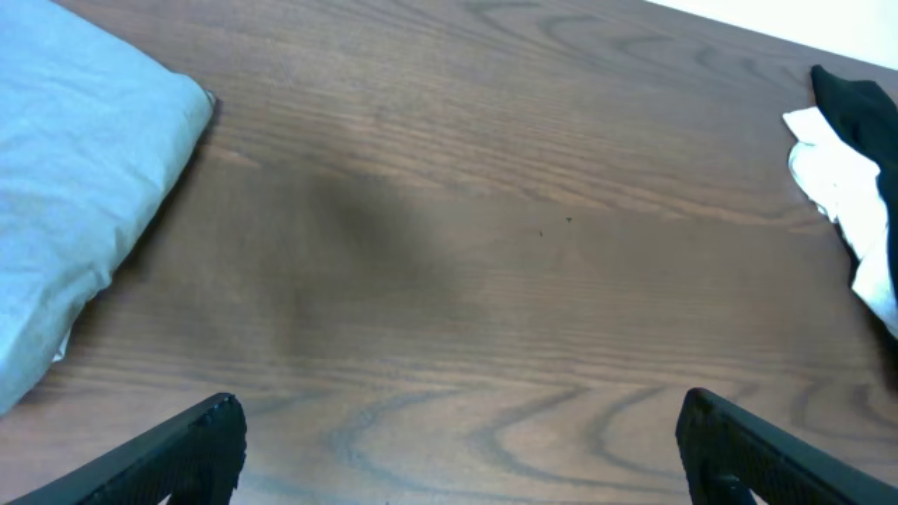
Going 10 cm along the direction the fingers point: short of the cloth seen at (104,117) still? yep
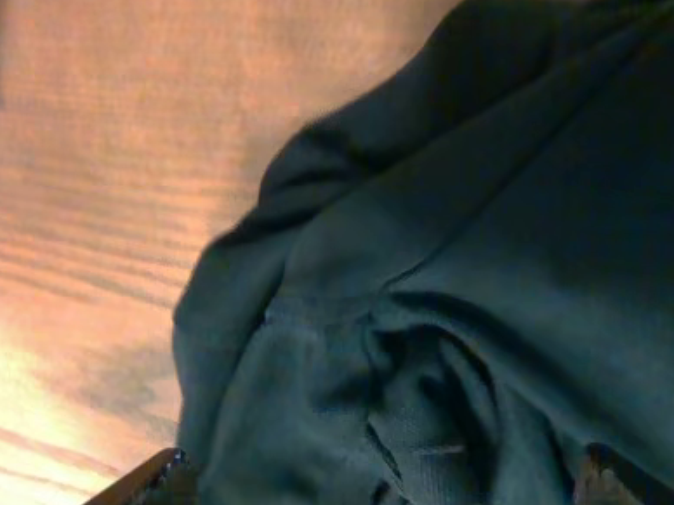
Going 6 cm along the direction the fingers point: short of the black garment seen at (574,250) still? yep
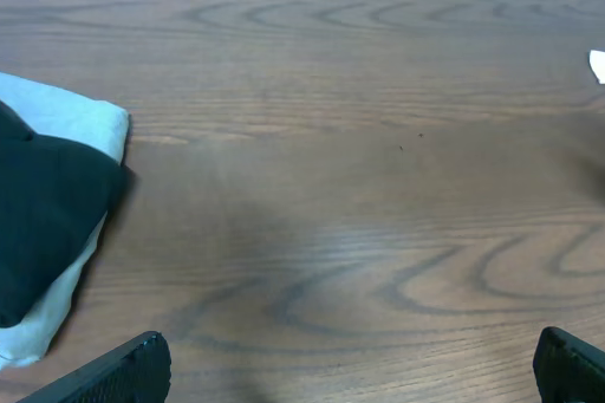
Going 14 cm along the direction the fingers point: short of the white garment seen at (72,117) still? yep
